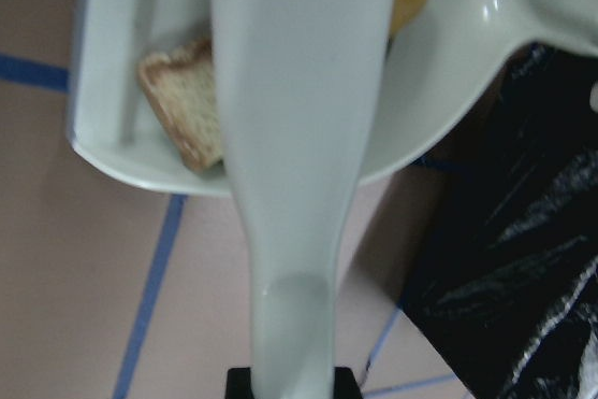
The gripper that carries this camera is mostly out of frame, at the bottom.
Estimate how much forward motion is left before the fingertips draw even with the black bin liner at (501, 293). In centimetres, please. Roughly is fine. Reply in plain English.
The axial distance from the jaws to the black bin liner at (501, 293) is 19 cm.
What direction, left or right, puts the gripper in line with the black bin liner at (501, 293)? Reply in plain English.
From the hand's current position, the black bin liner at (501, 293) is to the right.
